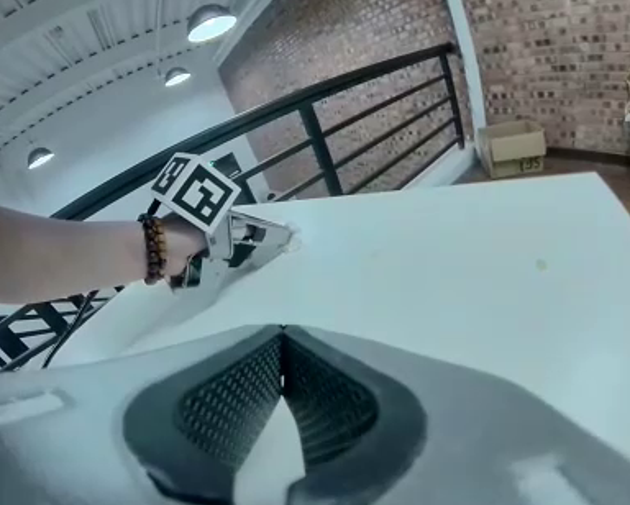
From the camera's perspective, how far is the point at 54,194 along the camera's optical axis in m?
3.241

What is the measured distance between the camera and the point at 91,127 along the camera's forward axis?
322.2cm

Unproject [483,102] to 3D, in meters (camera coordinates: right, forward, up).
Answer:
(1.351, 1.531, 1.092)

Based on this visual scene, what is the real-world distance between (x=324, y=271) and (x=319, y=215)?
0.488ft

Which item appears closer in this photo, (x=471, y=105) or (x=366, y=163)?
(x=471, y=105)

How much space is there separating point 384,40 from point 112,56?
3751 mm

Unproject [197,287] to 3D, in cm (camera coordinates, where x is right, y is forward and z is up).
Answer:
(-15.0, 30.2, -5.0)

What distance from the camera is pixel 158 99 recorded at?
148.86 inches

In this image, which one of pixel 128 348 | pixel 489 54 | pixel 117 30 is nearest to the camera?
pixel 128 348

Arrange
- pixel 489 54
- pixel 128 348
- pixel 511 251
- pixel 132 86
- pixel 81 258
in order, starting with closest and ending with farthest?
pixel 81 258
pixel 511 251
pixel 128 348
pixel 489 54
pixel 132 86

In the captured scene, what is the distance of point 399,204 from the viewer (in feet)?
1.260

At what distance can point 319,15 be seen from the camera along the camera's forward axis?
201.5 cm

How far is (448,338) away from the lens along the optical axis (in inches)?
8.00

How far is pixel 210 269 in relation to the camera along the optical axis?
0.299 metres

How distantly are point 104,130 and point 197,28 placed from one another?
3696mm

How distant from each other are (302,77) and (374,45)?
51.94 inches

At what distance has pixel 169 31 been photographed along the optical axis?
97.16 inches

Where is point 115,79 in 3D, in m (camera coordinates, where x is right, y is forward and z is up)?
(-3.846, 3.115, 3.215)

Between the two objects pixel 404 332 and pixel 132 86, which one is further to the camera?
pixel 132 86

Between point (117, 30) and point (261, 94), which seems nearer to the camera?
point (117, 30)

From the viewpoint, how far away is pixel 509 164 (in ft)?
4.793

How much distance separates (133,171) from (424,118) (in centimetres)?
248.3

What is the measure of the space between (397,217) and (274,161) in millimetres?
820
